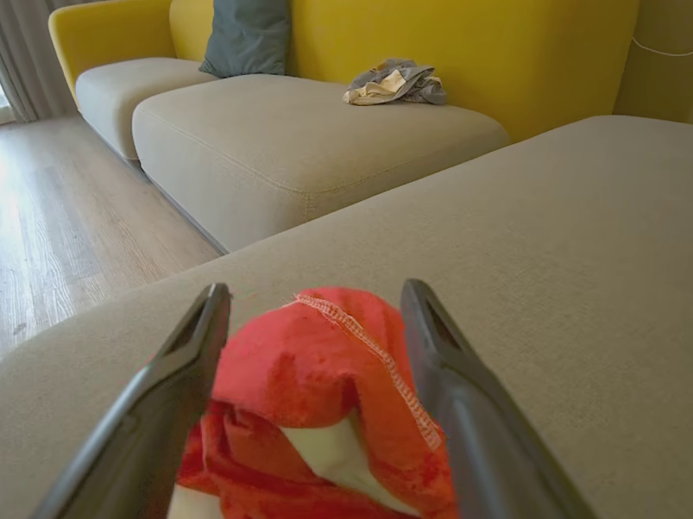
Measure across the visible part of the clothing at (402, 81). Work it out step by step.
True size ≈ 18.7 cm
Opposite edges: (352, 81), (440, 81)
Apparent size = 440 - 352 = 88 px
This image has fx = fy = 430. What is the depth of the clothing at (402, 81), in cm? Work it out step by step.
Distance from the camera = focal length · true size / apparent size = 430 · 18.7 / 88 = 91.4 cm
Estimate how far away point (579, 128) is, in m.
0.720
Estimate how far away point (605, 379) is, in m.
0.289
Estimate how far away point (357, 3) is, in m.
1.146
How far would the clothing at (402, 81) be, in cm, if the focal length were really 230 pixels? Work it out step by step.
Distance from the camera = focal length · true size / apparent size = 230 · 18.7 / 88 = 48.9 cm
